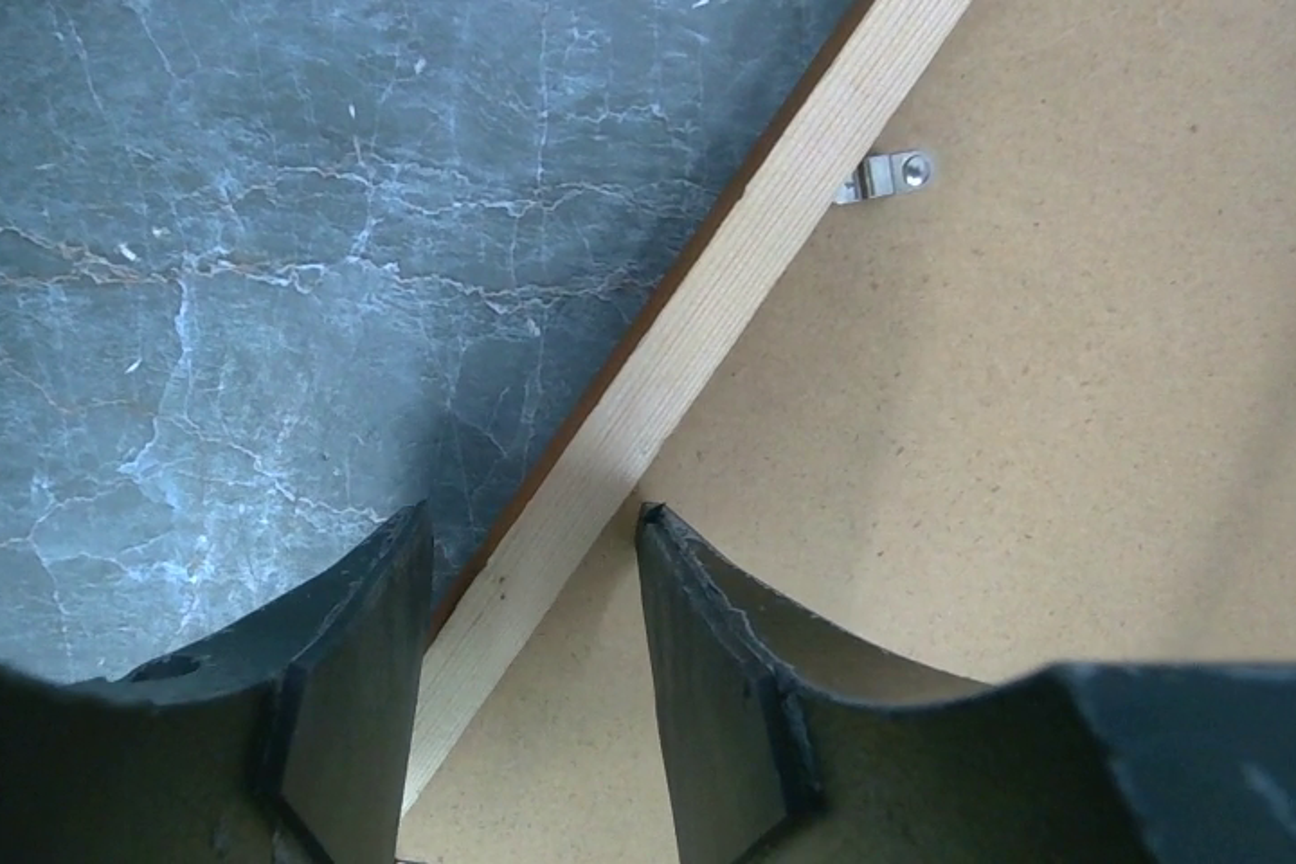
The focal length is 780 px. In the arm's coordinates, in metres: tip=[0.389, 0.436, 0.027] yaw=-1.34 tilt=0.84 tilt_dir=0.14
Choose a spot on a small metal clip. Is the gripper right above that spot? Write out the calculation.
Small metal clip: pixel (891, 171)
Spot straight below the gripper: (533, 522)
Offset right in the picture ≈ 0.068 m
Offset up in the picture ≈ 0.066 m
Picture right, in the arm's axes = (cos(yaw), sin(yaw)) = (cos(-1.34), sin(-1.34)) = (0.229, -0.973)
Picture up, in the arm's axes = (-sin(yaw), cos(yaw)) = (0.973, 0.229)
Move = offset right · picture right + offset up · picture up = 0.068 · (0.229, -0.973) + 0.066 · (0.973, 0.229) = (0.080, -0.051) m
Target = tip + move = (0.389, 0.436) + (0.080, -0.051) = (0.469, 0.385) m
Length of the move = √(0.080² + (-0.051)²) = 0.095 m
Lined up (within 0.02 m)? 0.095 ≥ 0.02, so no
